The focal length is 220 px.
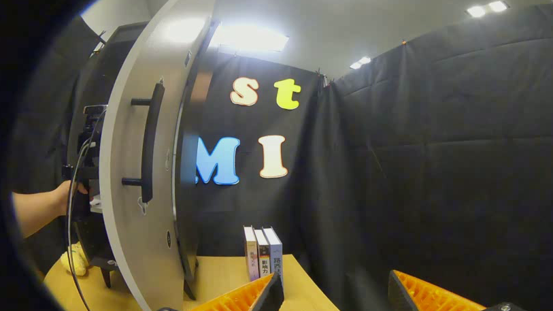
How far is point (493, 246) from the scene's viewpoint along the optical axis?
27.3cm

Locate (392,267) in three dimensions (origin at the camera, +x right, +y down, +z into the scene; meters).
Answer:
(0.360, 0.419, 0.548)

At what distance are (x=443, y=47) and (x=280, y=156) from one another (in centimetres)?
89.1

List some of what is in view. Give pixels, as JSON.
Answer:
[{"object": "white cabinet door", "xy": [150, 166]}]

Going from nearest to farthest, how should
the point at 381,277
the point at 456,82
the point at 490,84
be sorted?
1. the point at 490,84
2. the point at 456,82
3. the point at 381,277

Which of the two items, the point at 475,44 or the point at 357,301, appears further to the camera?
the point at 357,301

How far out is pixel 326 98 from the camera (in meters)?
1.144

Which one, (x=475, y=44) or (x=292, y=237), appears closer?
(x=475, y=44)

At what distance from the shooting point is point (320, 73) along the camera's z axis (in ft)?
4.157

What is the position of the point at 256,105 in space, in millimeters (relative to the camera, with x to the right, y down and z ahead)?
(-114, -293, 1100)

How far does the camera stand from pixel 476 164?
0.369m

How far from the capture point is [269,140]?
106.9cm

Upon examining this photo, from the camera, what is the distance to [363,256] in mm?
677

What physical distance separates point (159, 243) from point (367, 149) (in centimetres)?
75.3

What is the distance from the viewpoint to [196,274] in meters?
0.574

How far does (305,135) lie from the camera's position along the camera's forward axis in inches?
44.02

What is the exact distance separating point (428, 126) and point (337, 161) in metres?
0.468

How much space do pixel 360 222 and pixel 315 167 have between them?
378 mm
